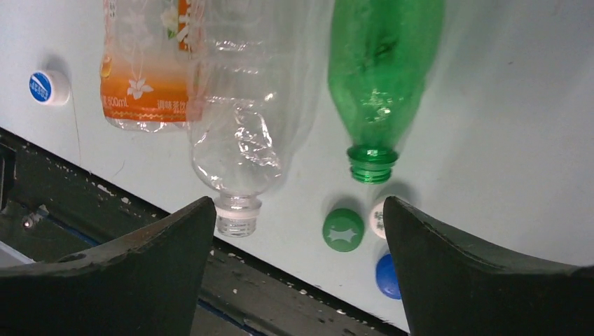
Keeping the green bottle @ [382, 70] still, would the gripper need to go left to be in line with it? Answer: no
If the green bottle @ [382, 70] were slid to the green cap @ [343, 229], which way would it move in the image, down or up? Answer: down
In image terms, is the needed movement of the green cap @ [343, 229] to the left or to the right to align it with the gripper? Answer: left
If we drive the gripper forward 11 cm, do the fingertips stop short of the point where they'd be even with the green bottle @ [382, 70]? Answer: no
